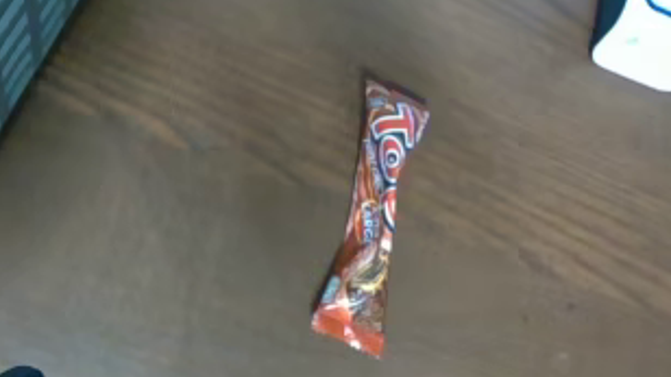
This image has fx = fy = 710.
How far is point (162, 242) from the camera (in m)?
0.448
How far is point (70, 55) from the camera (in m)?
0.469
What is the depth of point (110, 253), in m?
0.438
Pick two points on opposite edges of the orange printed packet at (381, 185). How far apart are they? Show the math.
Real size ≈ 18.0 cm
Edge pixels: (346, 341), (402, 94)
Size in pixels = sqrt((402 - 346)^2 + (341 - 94)^2) = 253 px
